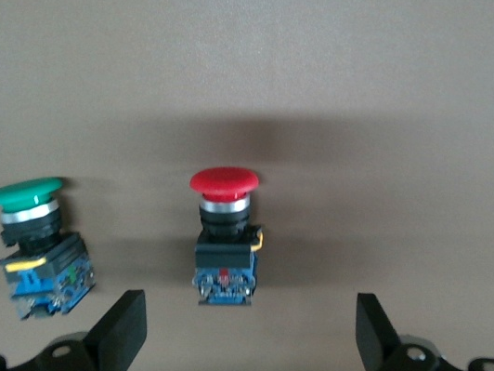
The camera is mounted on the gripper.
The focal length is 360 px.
- If you swept your gaze across the photo from one side edge to the other, which edge, left or right, should you start from to reach the green-capped button located at column 27, row 194 as late as possible?
- right
- If the picture were rotated 270 degrees clockwise, would the red cap located at column 223, row 183 appear below or above the green-capped button located at column 27, row 194?
- above
